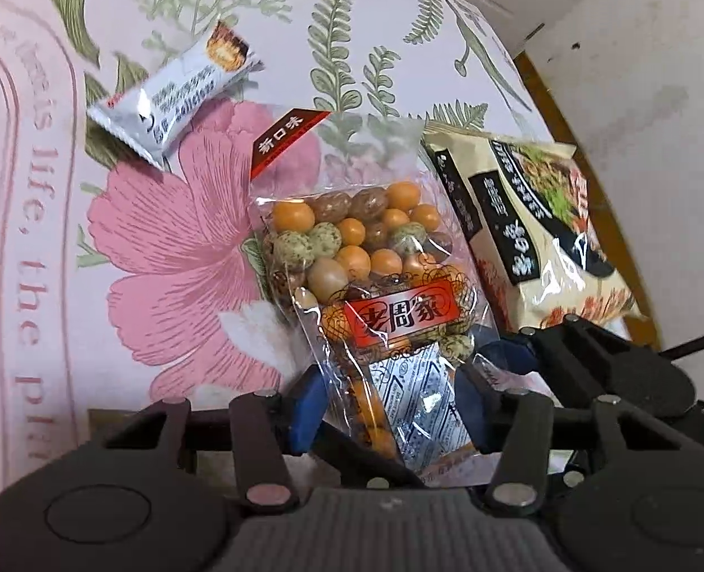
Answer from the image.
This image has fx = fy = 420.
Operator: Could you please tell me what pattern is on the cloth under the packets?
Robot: It has a large pink flower with green leaves and fern-like sprigs on a pale background.
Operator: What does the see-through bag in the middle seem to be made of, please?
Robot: Clear plastic
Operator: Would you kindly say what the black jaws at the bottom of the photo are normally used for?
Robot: Gripping and picking up objects
Operator: Depth of the noodle packet at (x=540, y=227) from the viewer (centimetres)? Just the number.
Robot: 23.4
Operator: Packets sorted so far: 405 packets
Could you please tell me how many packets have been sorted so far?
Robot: So far, 405 packets have been sorted.
